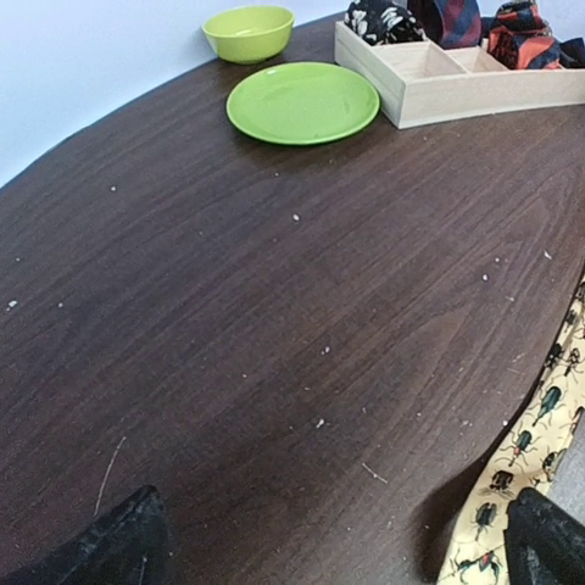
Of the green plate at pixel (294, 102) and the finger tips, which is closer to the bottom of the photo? The finger tips are nearer the bottom of the photo than the green plate at pixel (294, 102).
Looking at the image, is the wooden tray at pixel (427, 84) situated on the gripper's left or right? The wooden tray at pixel (427, 84)? right.
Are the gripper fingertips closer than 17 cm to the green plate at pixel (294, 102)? No
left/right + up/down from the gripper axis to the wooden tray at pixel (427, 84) It's 82 mm right and 134 mm up.
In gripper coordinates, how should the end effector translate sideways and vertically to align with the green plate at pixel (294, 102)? It's 45 mm left and 117 mm up.
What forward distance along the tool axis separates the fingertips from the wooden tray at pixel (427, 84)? It's 330 mm.
